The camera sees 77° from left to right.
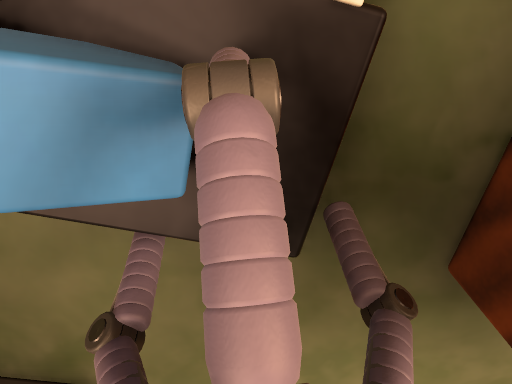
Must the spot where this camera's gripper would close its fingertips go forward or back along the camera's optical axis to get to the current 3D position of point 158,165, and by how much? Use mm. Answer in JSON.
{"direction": "back", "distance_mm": 36}

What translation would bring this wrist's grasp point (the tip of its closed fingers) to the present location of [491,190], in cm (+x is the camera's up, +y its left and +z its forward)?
(-0.3, -12.8, 3.5)

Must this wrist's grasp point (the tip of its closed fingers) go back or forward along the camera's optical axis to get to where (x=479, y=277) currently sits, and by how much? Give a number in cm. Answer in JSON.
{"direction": "forward", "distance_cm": 3.8}

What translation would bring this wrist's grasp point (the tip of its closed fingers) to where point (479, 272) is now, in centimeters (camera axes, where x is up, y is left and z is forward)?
(-4.6, -12.4, 3.8)

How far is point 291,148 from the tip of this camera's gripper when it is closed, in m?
0.027

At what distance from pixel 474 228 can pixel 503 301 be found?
0.129ft

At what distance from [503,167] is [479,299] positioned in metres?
0.070

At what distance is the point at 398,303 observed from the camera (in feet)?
0.368

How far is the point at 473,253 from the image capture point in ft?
0.577

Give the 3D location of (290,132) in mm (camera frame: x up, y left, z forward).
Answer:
(21, -12, 115)

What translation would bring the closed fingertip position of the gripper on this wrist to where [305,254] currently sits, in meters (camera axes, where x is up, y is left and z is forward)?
(-0.041, -0.035, 0.059)

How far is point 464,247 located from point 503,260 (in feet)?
0.087

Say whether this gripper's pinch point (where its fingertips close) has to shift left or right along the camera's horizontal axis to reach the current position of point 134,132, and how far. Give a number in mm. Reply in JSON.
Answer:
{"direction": "left", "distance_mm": 27}

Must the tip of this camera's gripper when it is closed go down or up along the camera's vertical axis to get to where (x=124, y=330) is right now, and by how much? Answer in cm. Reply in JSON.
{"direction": "down", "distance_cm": 5.2}

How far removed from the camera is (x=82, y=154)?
8.4 centimetres

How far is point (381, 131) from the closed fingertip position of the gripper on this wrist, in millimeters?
76

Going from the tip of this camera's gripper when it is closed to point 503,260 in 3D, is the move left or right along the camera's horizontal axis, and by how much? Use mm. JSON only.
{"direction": "right", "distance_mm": 126}

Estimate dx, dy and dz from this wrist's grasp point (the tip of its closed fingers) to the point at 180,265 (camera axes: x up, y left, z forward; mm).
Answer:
(-47, 39, 60)

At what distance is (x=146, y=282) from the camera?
124mm

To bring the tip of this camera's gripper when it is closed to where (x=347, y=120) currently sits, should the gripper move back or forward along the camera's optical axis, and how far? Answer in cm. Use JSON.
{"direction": "back", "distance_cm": 1.9}
